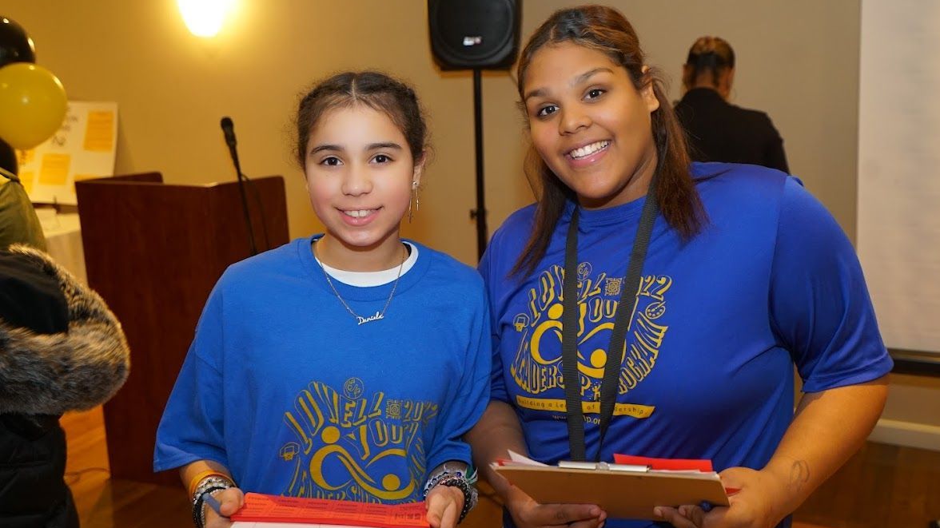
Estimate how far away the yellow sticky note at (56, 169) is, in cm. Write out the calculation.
Edges: (54, 152), (54, 186)
Actual span ~ 24.1 cm
Span in the image = 186 - 152 = 34 px
Focal length ~ 830 px
Depth = focal length * actual span / span in the image = 830 * 24.1 / 34 = 588.3 cm
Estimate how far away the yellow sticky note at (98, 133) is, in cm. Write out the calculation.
Edges: (99, 107), (99, 152)
Actual span ~ 32.5 cm
Span in the image = 152 - 107 = 45 px
Depth = focal length * actual span / span in the image = 830 * 32.5 / 45 = 599.4 cm
